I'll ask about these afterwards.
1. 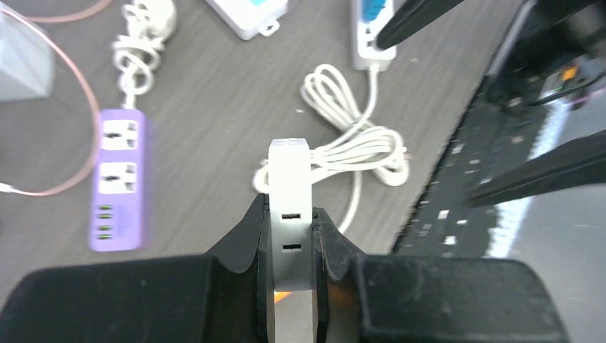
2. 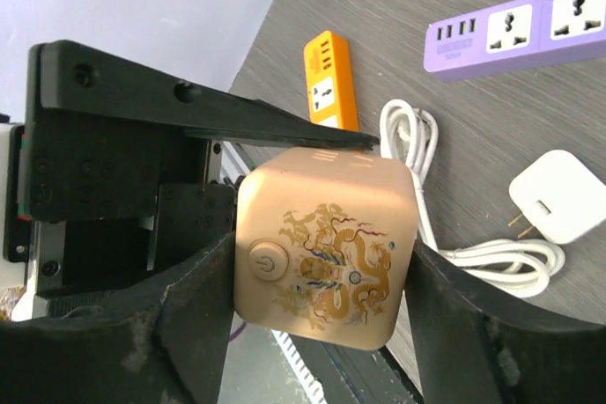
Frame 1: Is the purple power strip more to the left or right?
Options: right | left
left
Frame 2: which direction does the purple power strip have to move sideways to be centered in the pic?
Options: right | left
left
